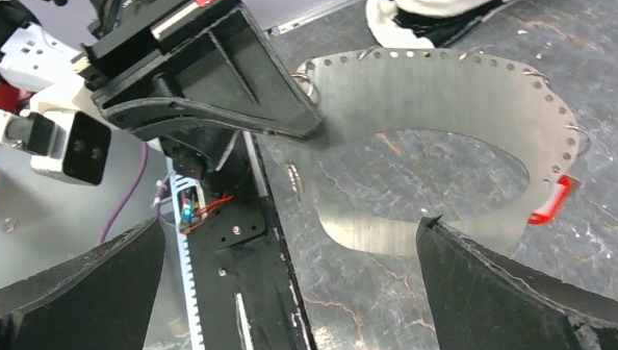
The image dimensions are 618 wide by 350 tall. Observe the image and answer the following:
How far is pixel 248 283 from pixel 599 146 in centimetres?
41.5

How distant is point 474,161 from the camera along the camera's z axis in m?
0.52

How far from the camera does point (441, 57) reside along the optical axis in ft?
0.84

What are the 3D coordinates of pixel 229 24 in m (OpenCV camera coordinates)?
(-0.044, -0.082, 0.246)

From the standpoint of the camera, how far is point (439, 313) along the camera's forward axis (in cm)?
12.8

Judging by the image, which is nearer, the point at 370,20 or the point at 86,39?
the point at 370,20

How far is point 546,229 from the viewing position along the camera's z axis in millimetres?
464

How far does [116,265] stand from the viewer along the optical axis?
0.11 meters

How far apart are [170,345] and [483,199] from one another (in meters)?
0.38

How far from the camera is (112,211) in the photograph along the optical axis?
61.5cm

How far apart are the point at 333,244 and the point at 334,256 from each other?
0.049 feet

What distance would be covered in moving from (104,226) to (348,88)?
0.48 m

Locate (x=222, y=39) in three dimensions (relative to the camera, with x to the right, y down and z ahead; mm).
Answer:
(-49, -76, 249)

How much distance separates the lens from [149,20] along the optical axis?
0.24 m

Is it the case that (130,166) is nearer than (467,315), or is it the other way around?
(467,315)

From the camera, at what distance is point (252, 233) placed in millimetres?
534

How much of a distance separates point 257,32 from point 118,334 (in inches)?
7.07

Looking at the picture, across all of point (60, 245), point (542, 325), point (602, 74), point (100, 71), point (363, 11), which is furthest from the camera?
point (363, 11)

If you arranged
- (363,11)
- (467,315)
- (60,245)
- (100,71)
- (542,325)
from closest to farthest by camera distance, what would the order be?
(542,325) < (467,315) < (100,71) < (60,245) < (363,11)

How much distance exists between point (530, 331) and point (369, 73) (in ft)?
0.64

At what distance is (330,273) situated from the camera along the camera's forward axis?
497 millimetres

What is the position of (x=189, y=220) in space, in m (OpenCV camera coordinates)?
(-0.153, 0.058, 0.571)

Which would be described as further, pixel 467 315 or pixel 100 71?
pixel 100 71
